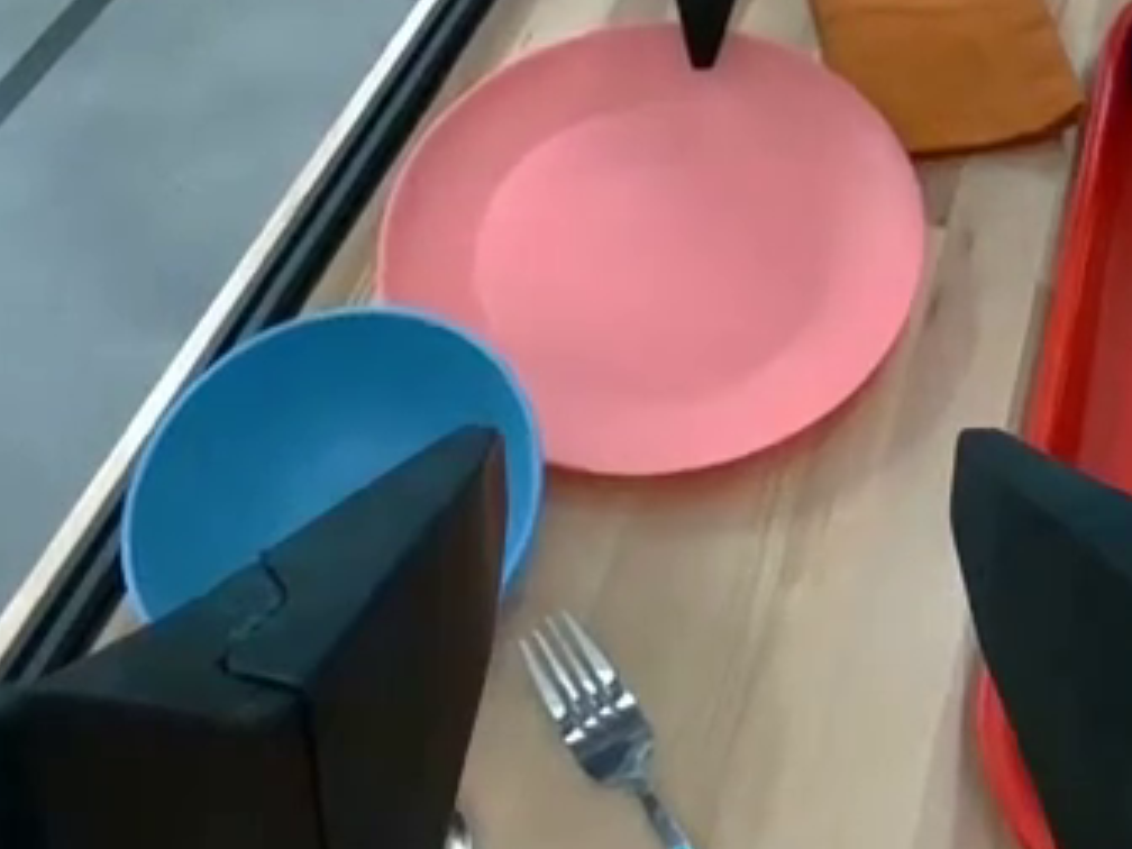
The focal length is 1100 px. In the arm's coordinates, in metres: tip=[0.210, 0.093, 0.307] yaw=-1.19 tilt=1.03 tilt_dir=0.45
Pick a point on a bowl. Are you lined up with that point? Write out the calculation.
Bowl: pixel (345, 389)
Where the gripper would land if lowered straight down: below the image
Gap right in the image ≈ -0.162 m
Gap up in the image ≈ 0.190 m
Image right, in the arm's axes = (cos(yaw), sin(yaw)) = (cos(-1.19), sin(-1.19)) = (0.372, -0.928)
Image up, in the arm's axes = (-sin(yaw), cos(yaw)) = (0.928, 0.372)
Move = gap right * image right + gap up * image up = -0.162 * (0.372, -0.928) + 0.190 * (0.928, 0.372) = (0.116, 0.221) m
New position = tip + move = (0.210, 0.093) + (0.116, 0.221) = (0.326, 0.314) m
Length of the move = sqrt(0.116^2 + 0.221^2) = 0.250 m
Lined up (within 0.02 m)? 0.250 >= 0.02, so no
